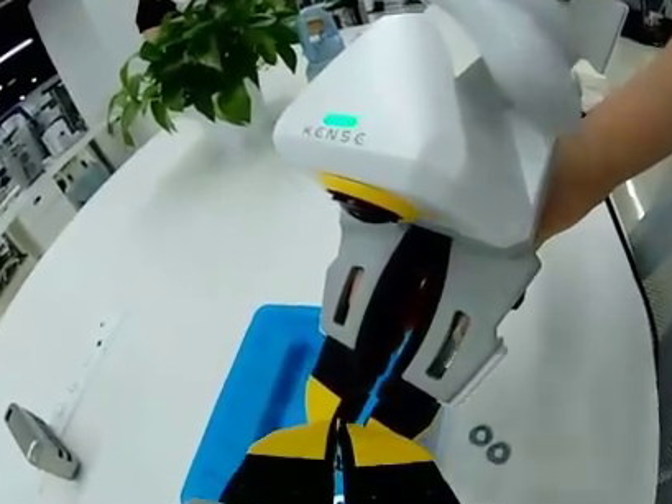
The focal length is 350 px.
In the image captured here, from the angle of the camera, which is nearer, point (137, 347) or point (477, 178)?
point (477, 178)

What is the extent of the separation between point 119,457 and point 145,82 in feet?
1.828

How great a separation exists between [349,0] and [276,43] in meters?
1.366

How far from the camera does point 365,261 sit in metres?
0.140

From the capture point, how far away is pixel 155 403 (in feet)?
0.955

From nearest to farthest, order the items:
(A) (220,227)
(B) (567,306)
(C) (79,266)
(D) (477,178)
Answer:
(D) (477,178)
(B) (567,306)
(A) (220,227)
(C) (79,266)

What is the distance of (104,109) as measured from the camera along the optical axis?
2.357 m

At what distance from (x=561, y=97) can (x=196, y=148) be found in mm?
802

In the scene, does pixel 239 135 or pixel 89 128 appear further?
pixel 89 128

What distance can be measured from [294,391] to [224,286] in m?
0.167

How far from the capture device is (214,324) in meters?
0.341

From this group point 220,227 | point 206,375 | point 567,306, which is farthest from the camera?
point 220,227

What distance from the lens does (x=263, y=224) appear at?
433 millimetres

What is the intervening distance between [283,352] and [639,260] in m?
0.341

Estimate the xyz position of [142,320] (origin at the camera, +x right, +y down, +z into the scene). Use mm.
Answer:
(-243, 86, 381)

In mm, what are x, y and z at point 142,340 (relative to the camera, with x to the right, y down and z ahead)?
(-231, 105, 357)

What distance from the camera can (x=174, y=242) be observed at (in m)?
0.478

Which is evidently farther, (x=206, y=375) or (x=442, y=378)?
(x=206, y=375)

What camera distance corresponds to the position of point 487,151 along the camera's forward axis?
2.71 inches

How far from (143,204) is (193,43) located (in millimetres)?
343

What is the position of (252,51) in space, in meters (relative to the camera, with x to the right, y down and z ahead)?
(-0.140, -0.331, 0.494)

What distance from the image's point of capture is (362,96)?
71mm

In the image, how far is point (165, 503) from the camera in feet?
0.700
